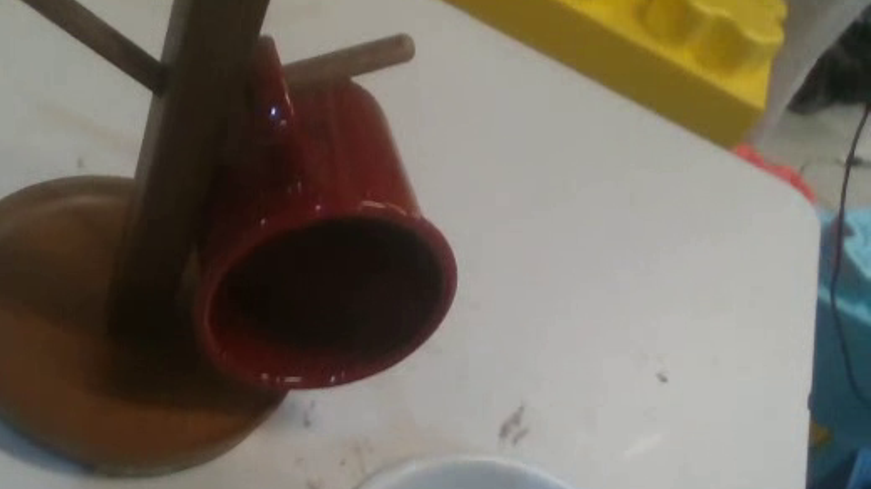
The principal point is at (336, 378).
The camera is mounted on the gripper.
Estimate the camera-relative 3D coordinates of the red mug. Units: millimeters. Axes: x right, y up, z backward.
(-4, 42, -429)
